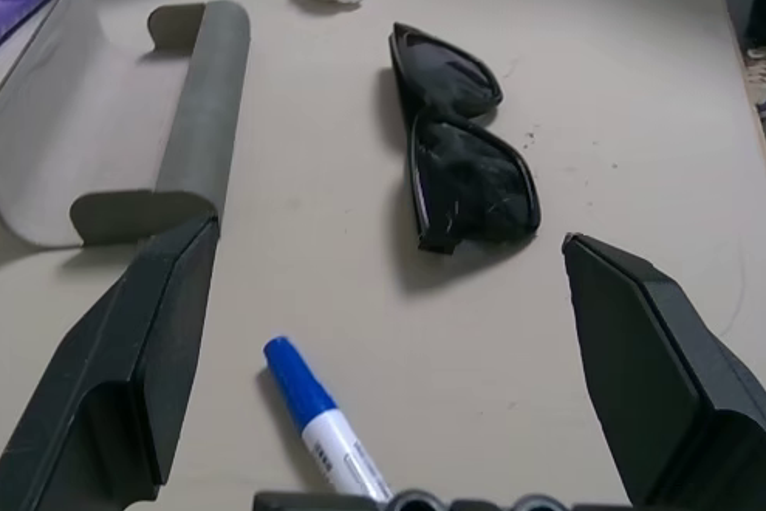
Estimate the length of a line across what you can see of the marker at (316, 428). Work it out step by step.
Real size ≈ 1.4 cm
Edge pixels: (302, 438), (341, 413)
Size in pixels = √((341 - 302)² + (438 - 413)²) = 46 px
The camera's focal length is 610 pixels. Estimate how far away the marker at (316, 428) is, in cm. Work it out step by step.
Depth = focal length × real size / size in pixels = 610 × 1.4 / 46 = 18.6 cm
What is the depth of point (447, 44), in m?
0.32
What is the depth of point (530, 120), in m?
0.29
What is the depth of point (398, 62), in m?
0.30
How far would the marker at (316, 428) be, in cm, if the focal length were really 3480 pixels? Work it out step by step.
Depth = focal length × real size / size in pixels = 3480 × 1.4 / 46 = 105.9 cm
